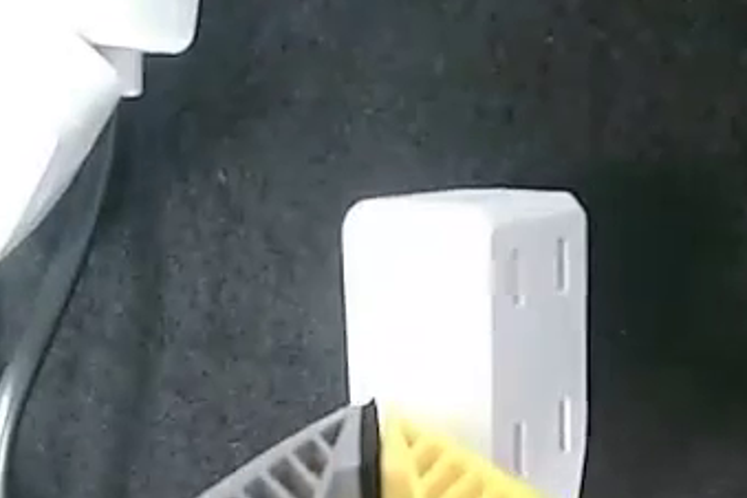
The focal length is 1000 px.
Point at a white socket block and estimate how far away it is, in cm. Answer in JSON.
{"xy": [463, 278], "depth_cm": 12.0}
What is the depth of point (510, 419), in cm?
12.5
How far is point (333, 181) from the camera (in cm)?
16.0
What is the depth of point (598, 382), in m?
0.143
